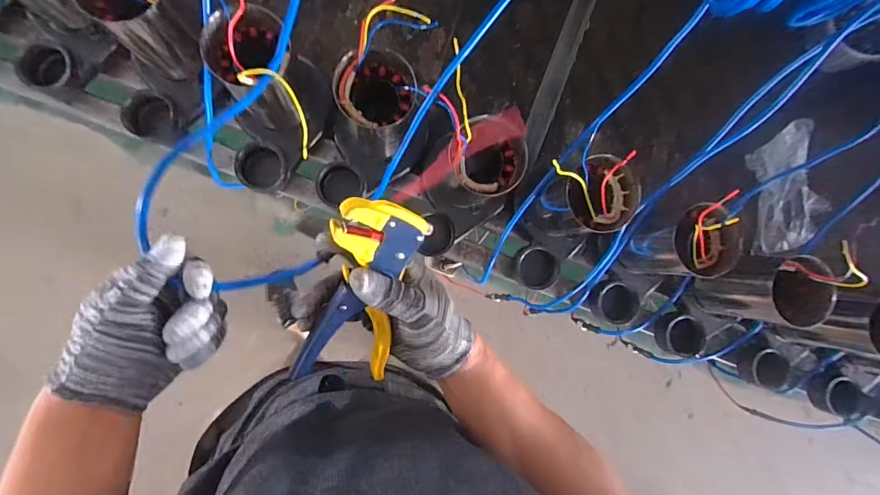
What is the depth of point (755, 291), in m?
0.56
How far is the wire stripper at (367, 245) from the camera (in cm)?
34.0
